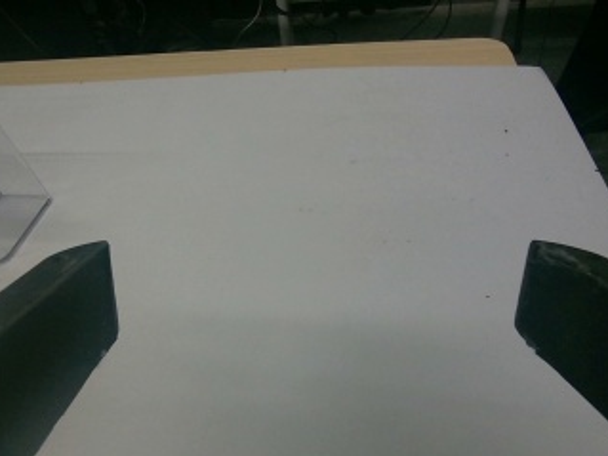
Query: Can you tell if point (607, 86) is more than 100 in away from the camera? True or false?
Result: false
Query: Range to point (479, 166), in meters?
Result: 0.255
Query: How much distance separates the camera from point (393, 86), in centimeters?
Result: 32.0
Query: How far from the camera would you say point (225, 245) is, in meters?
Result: 0.231
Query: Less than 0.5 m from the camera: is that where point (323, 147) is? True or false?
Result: true
